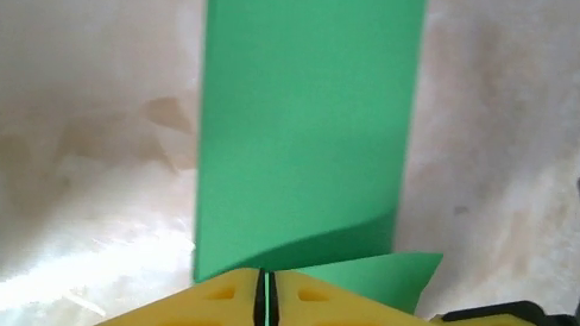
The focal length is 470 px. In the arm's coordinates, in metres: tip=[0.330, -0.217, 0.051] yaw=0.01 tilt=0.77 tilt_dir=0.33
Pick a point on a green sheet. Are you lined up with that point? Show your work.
Green sheet: at (315, 19)
Where the gripper would land if it went straight down: (168, 228)
Error right in the image: about 0.052 m
Error up in the image: about 0.052 m
Image right, in the arm's axes = (cos(yaw), sin(yaw)) = (cos(0.01), sin(0.01)) = (1.000, 0.010)
Image up, in the arm's axes = (-sin(yaw), cos(yaw)) = (-0.010, 1.000)
Move = error right * image right + error up * image up = 0.052 * (1.000, 0.010) + 0.052 * (-0.010, 1.000) = (0.051, 0.053) m
New position = tip + move = (0.330, -0.217) + (0.051, 0.053) = (0.381, -0.164) m
Length of the move = sqrt(0.051^2 + 0.053^2) = 0.074 m
Lined up (within 0.02 m)? 0.074 >= 0.02, so no
